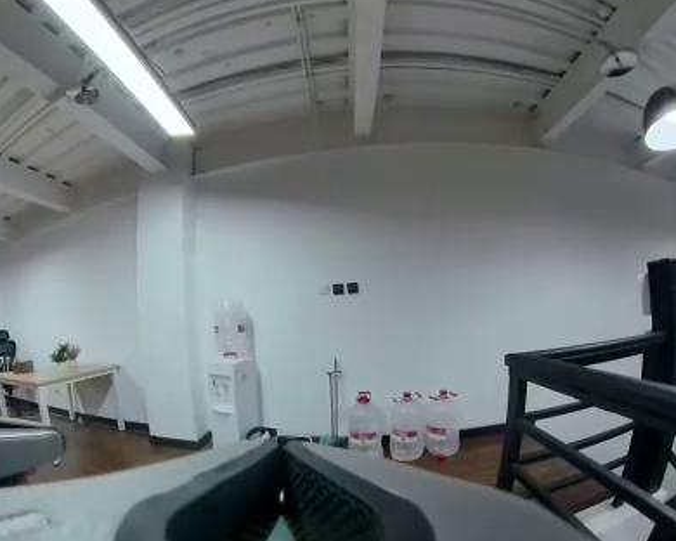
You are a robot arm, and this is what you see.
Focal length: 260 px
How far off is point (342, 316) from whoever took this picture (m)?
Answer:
Approximately 2.01m.
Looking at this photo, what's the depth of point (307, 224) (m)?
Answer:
About 2.11m.
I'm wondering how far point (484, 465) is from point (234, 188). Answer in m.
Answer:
They're about 2.91m apart.
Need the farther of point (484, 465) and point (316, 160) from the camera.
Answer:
Point (316, 160), I'd say.
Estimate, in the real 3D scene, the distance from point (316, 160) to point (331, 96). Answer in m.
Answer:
My estimate is 0.54m.
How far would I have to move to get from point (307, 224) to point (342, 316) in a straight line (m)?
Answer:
Around 0.79m.
